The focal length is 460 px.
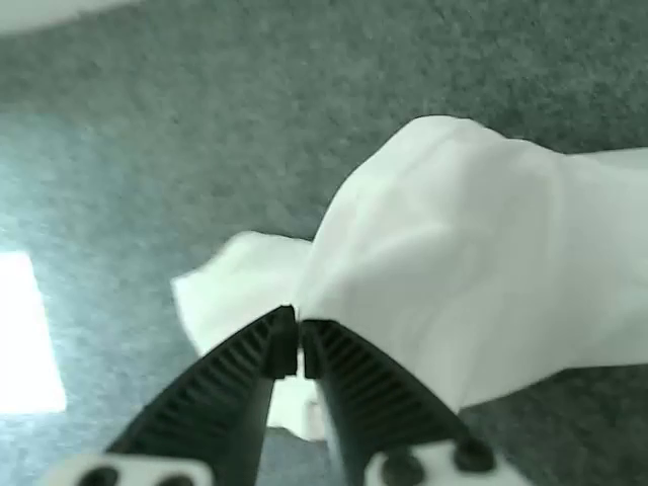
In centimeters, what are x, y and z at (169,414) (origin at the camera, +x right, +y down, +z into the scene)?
(-2.8, 3.4, 8.8)

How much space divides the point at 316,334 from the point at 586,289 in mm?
160

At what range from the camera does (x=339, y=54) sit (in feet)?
1.02

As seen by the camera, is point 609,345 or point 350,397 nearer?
point 350,397

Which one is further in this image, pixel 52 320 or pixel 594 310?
pixel 52 320

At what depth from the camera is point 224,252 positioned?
31.0 centimetres

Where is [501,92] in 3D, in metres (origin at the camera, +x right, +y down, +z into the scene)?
(0.118, -0.092, 0.292)

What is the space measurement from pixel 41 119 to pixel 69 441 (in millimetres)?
234

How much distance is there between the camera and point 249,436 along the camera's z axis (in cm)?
9.6

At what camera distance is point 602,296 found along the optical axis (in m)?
0.22

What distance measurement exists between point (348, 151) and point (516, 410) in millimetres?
191

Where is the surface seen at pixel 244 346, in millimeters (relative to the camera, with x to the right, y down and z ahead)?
(-17, 26, 112)

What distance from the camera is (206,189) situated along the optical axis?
32.0 centimetres

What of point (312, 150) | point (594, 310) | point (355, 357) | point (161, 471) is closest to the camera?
point (161, 471)

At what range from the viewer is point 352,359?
0.11 meters

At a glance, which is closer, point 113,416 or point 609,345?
point 609,345

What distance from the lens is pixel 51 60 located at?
349 mm

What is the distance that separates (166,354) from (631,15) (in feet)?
1.21

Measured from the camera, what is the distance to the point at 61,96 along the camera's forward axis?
0.34 meters

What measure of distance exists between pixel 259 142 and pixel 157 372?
171 millimetres

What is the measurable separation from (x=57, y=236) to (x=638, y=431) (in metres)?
0.40

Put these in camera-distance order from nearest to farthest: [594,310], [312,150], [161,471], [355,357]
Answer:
[161,471], [355,357], [594,310], [312,150]

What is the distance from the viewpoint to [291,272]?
26.5 cm
